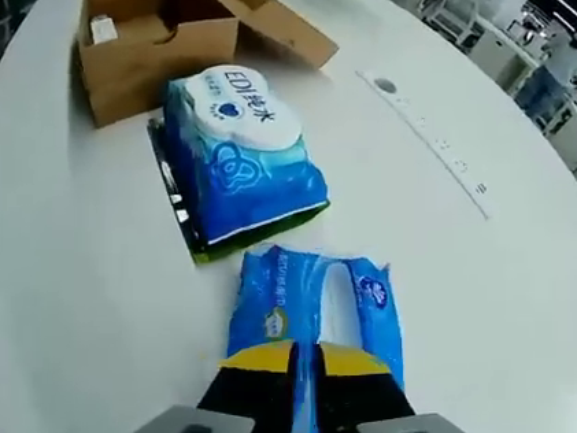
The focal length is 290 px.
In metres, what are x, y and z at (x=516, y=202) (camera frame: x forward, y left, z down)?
(0.346, -0.349, -0.020)

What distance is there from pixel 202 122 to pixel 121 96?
0.407 feet

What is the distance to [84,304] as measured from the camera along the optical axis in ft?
0.527

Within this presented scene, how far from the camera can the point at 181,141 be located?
8.12 inches

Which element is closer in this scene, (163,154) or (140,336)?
(140,336)

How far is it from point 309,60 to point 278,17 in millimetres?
97

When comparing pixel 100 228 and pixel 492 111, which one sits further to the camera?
pixel 492 111

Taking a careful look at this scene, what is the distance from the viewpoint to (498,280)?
0.258 m

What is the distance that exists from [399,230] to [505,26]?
5.993 metres

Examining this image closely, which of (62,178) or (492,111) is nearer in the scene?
(62,178)

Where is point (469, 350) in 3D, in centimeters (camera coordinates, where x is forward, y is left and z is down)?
(20.8, -16.4, 12.5)

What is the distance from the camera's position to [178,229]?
0.688 feet

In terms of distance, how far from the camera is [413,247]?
25.3cm

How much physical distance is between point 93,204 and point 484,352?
374 millimetres

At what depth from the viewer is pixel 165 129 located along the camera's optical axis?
249 mm

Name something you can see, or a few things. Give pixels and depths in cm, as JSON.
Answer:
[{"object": "cardboard shoe box", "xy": [154, 47], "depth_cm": 20.4}, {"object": "white desk", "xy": [60, 267], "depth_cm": 16.7}, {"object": "small blue tissue pack", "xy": [315, 314], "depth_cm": 13.7}]

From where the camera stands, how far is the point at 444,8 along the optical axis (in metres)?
2.196

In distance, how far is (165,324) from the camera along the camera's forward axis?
17.3cm
